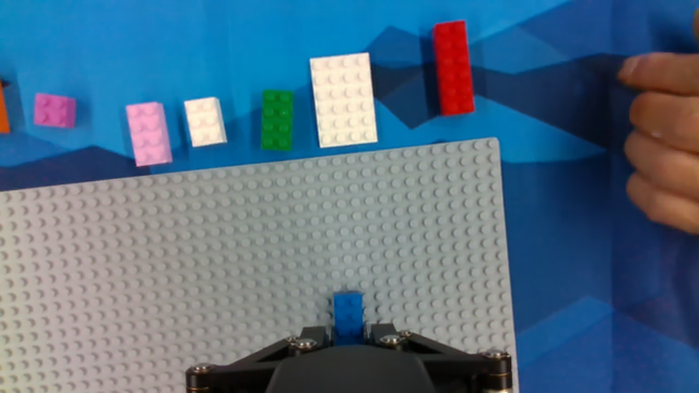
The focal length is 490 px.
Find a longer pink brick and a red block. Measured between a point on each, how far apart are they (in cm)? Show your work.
Longer pink brick: pixel (149, 135), depth ≈ 26.4 cm
Red block: pixel (452, 60), depth ≈ 26.4 cm
Gap in the image plane ≈ 16.7 cm
Depth gap = 26.4 − 26.4 = 0.0 cm
Distance = √(gap in the image plane² + depth gap²) = √(16.7² + 0.0²) = 16.7 cm
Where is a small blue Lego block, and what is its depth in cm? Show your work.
Location: (347, 299)
Edge pixels: (334, 318), (361, 317)
Apparent size = √((361 − 334)² + (318 − 317)²) = 27 px
Actual size ≈ 1.5 cm
Distance = focal length × actual size / apparent size = 490 × 1.5 / 27 = 27.2 cm
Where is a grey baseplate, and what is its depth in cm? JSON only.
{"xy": [168, 269], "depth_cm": 28.1}
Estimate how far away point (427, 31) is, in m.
0.27
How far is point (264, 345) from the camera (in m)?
0.29
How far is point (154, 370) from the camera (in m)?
0.29
